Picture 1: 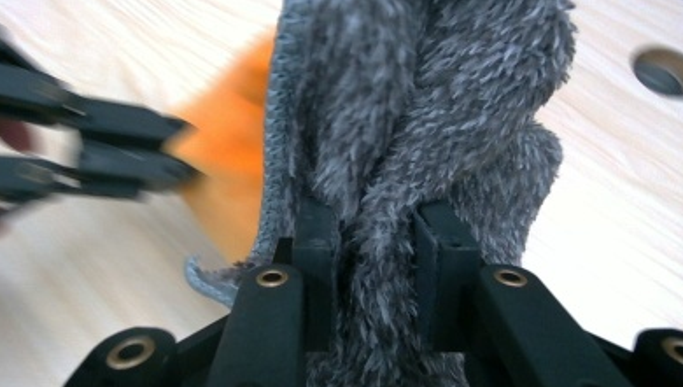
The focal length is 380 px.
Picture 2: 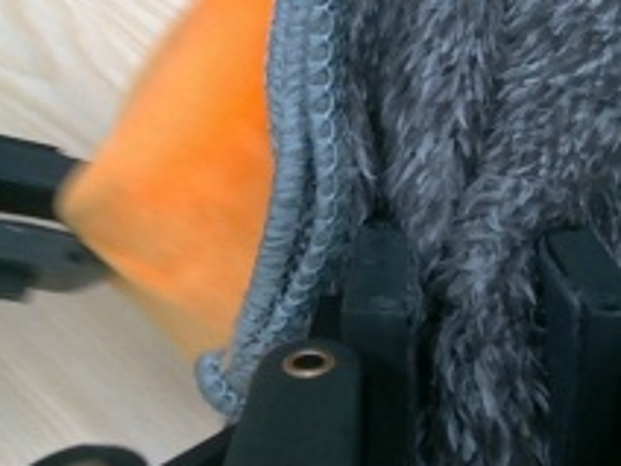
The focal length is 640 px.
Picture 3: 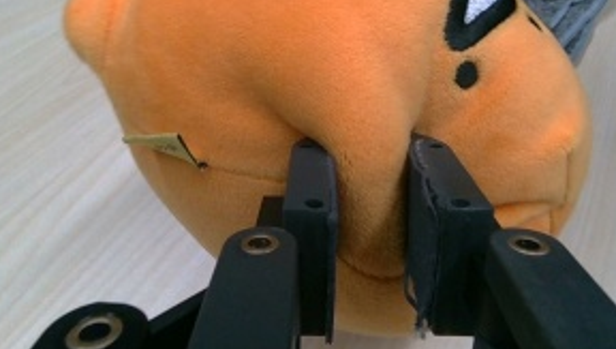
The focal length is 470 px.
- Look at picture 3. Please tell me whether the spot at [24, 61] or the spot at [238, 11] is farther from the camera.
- The spot at [24, 61]
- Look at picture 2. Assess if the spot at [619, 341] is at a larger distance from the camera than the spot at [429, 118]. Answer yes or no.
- No
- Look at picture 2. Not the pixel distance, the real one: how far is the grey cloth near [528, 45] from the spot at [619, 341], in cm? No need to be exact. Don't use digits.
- Five centimetres
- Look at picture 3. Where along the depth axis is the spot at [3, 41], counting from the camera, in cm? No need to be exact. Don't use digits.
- Thirty-one centimetres
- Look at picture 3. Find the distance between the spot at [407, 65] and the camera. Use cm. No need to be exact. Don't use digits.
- Ten centimetres
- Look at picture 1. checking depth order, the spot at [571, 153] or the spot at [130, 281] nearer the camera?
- The spot at [130, 281]
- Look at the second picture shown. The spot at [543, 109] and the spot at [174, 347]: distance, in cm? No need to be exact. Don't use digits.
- Seventeen centimetres
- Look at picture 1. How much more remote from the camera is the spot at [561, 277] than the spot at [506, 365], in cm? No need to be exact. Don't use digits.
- Sixteen centimetres
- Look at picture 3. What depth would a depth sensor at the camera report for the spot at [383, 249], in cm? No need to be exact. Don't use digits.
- Ten centimetres
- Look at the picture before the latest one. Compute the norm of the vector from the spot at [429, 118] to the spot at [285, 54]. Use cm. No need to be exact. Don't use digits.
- Two centimetres
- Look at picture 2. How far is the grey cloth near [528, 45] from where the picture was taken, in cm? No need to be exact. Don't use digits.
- Nine centimetres
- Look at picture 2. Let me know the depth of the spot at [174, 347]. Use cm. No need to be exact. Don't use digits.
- Twenty-three centimetres
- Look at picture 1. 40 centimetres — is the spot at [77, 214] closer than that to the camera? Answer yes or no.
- Yes
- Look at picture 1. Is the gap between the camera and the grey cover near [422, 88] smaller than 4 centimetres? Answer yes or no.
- No
